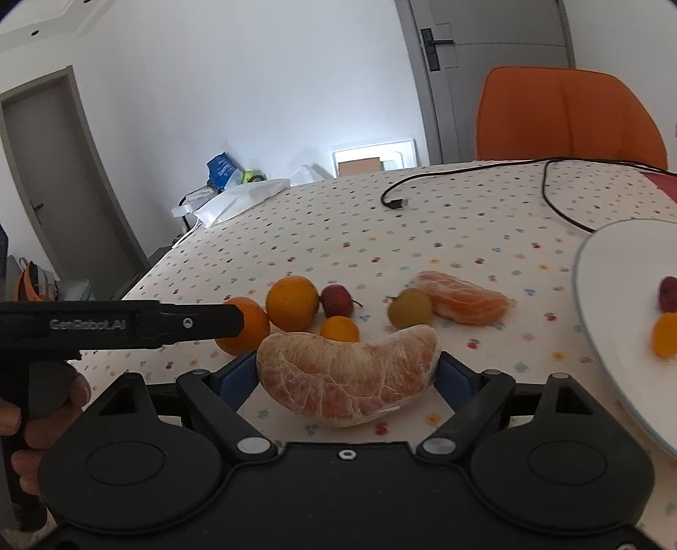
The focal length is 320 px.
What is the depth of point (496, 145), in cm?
53.1
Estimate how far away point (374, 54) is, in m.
1.32
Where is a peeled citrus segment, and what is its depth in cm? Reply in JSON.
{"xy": [459, 300], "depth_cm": 18.2}
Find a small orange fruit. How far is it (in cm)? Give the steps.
Position in the image: (292, 300)
Endpoints: (265, 303), (318, 303)
Span in pixels = 318 - 265 = 53 px
Real span ≈ 3.6 cm
Depth = focal length · real span / span in pixels = 320 · 3.6 / 53 = 21.7 cm
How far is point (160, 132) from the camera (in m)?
1.83
